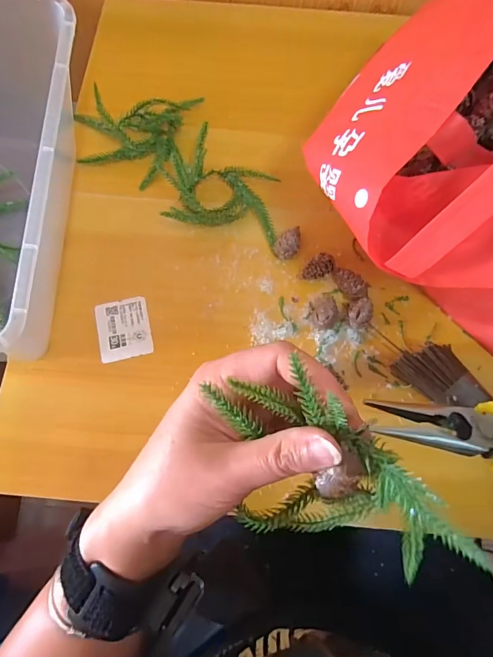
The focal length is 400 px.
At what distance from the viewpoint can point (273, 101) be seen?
0.507 m

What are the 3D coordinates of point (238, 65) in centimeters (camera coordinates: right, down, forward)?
(-1.0, -33.2, 50.5)

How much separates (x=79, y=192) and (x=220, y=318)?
0.206 meters

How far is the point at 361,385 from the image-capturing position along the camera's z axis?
36.7 cm

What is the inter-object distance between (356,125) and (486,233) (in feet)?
0.389

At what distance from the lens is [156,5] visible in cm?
49.3

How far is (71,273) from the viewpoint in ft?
1.295

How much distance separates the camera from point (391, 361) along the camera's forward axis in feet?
1.221

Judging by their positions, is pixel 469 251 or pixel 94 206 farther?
pixel 94 206

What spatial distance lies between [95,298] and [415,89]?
31.5cm

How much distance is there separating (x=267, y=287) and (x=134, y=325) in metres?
0.134

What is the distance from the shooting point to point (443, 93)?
0.247 metres

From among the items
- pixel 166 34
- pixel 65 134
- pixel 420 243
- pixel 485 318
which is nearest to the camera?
pixel 420 243

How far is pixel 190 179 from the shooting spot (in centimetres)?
40.3

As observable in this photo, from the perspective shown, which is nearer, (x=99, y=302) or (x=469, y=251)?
(x=469, y=251)

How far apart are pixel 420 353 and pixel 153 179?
12.62 inches

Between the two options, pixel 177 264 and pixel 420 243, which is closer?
pixel 420 243

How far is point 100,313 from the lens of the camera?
15.16 inches

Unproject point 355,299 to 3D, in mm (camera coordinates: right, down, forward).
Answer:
(103, -28, 378)

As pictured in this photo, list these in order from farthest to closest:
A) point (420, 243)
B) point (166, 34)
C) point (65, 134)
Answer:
point (166, 34) > point (65, 134) > point (420, 243)

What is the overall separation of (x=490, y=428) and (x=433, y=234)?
13.7 centimetres

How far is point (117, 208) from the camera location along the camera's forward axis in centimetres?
41.7

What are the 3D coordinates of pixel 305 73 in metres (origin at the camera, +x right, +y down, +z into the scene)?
(0.074, -0.319, 0.499)
